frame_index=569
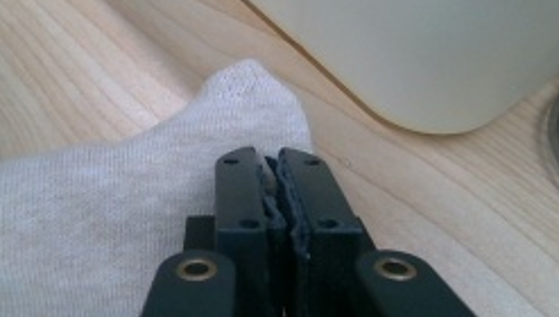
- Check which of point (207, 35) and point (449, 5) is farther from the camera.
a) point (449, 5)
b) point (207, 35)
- b) point (207, 35)
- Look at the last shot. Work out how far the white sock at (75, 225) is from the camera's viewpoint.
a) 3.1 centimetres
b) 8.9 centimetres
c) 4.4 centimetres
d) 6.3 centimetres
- b) 8.9 centimetres
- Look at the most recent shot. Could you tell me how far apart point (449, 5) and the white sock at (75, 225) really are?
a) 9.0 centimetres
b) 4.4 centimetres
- a) 9.0 centimetres
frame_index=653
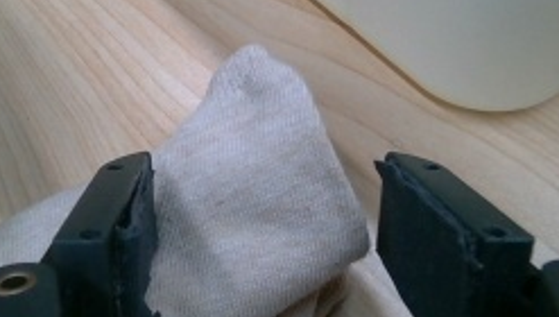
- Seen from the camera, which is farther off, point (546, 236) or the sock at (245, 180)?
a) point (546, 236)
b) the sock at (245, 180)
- a) point (546, 236)
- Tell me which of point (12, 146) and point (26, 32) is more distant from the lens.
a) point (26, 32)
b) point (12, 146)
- a) point (26, 32)
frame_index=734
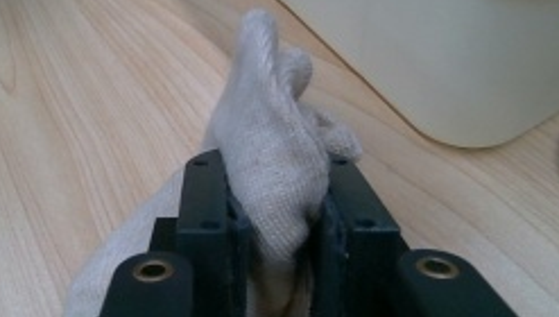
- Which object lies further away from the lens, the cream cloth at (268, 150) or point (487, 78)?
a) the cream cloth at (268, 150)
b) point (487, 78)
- b) point (487, 78)
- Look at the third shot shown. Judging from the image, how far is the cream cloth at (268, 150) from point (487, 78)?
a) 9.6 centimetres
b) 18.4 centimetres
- a) 9.6 centimetres
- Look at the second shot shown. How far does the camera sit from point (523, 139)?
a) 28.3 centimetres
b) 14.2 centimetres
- b) 14.2 centimetres
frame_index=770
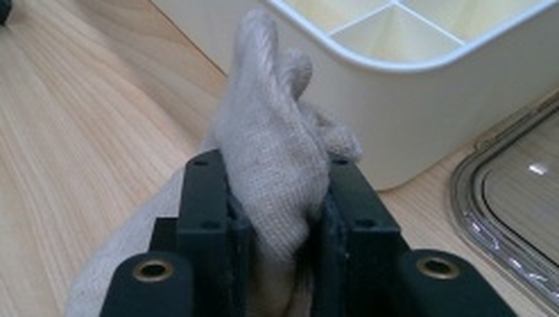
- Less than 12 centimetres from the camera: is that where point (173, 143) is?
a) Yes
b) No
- b) No
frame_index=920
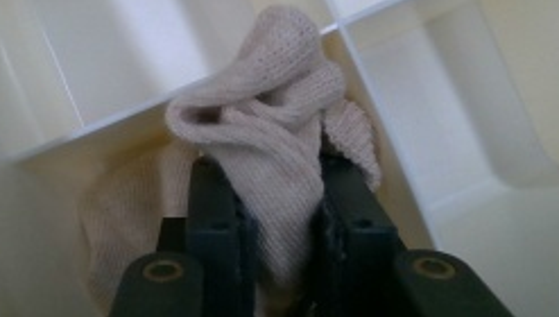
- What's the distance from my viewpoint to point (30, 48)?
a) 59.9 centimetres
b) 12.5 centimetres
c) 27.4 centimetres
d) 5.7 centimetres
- b) 12.5 centimetres
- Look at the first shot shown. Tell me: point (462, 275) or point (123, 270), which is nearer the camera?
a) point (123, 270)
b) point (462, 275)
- a) point (123, 270)
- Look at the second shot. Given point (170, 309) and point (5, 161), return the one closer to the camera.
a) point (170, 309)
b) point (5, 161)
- a) point (170, 309)
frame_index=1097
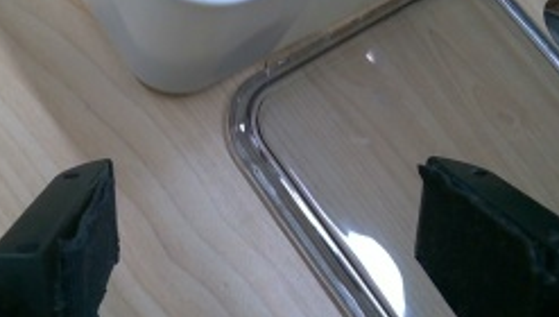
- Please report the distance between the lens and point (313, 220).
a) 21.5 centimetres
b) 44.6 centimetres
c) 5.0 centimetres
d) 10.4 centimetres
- a) 21.5 centimetres
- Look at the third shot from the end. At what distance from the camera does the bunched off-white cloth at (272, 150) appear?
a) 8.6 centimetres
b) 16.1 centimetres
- a) 8.6 centimetres
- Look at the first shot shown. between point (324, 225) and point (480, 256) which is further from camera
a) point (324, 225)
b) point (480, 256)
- b) point (480, 256)
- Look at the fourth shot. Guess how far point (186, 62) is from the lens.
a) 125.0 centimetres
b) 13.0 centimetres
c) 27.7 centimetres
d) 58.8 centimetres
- c) 27.7 centimetres
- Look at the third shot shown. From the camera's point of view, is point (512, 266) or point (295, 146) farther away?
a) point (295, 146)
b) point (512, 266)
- b) point (512, 266)
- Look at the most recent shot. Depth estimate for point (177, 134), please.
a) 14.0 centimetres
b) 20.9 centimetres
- b) 20.9 centimetres
